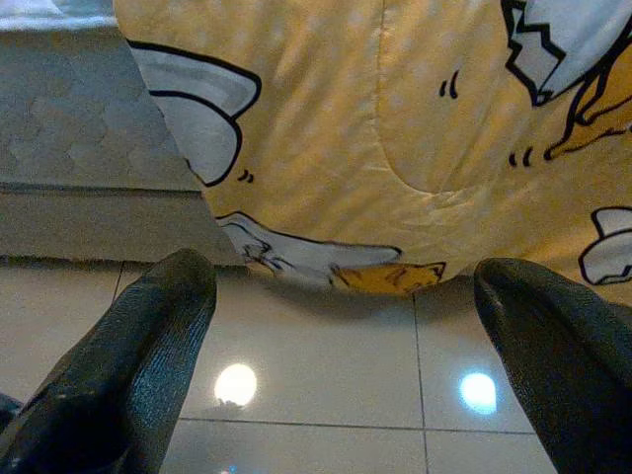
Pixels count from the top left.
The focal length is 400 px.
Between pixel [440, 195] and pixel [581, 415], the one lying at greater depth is pixel [440, 195].
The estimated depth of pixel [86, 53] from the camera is 336 millimeters.
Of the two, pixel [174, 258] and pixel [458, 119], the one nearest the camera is pixel [174, 258].
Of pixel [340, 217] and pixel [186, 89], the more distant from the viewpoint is pixel [340, 217].
